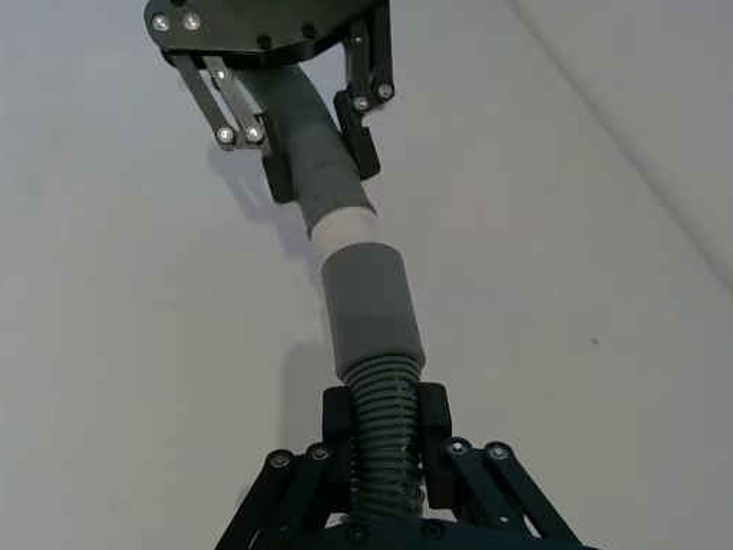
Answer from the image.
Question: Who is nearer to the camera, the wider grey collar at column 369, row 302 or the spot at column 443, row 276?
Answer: wider grey collar at column 369, row 302

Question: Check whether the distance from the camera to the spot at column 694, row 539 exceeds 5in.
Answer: Yes

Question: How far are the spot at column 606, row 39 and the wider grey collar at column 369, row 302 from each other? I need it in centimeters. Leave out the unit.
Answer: 45.3

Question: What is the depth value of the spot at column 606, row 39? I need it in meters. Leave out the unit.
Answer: 0.504

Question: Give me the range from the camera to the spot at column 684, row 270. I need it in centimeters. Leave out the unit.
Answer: 39.3

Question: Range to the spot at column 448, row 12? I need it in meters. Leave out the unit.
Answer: 0.488

